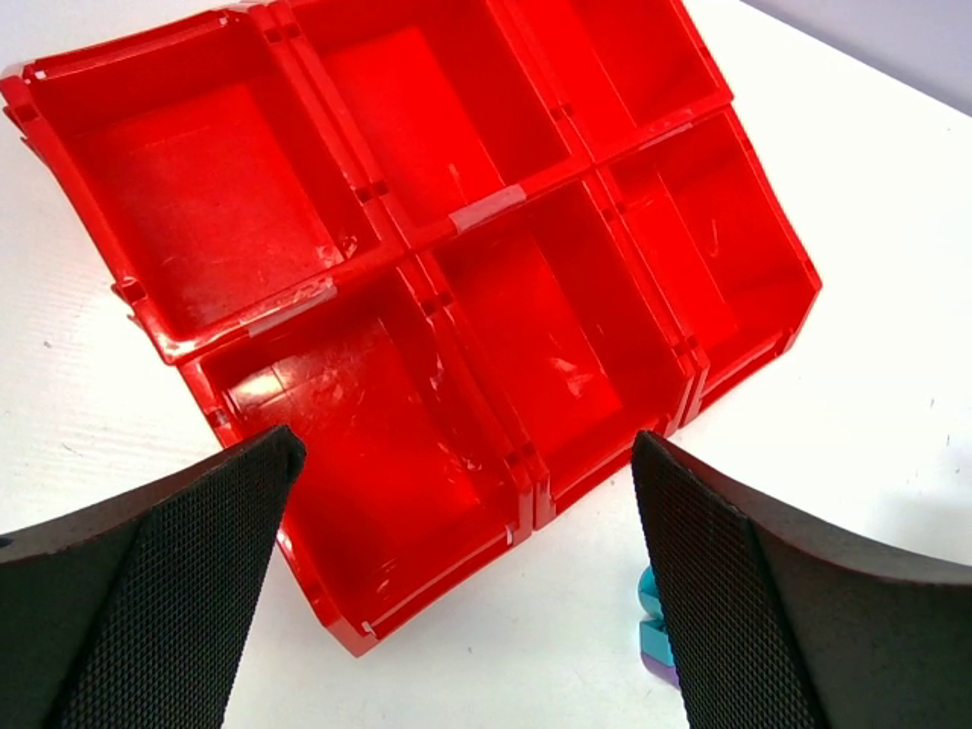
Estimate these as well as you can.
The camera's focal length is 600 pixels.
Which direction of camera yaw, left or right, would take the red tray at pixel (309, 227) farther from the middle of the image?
right
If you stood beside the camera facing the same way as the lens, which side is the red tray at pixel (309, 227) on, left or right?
left
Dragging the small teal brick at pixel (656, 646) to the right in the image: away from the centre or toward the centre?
away from the centre
